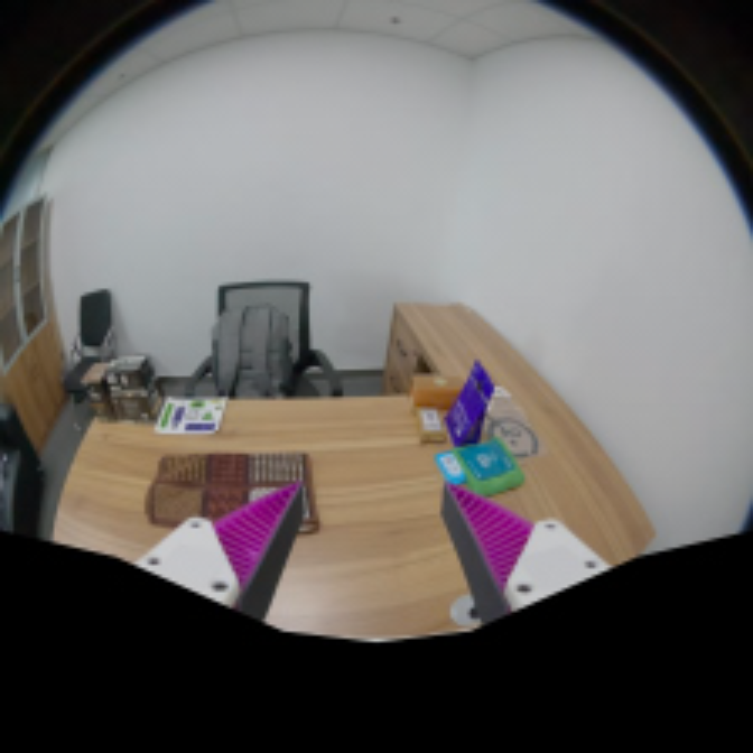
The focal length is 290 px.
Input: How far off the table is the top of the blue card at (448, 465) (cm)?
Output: 2.2 cm
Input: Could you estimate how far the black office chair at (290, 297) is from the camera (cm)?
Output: 119.4 cm
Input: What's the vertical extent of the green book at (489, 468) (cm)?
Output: 3.1 cm
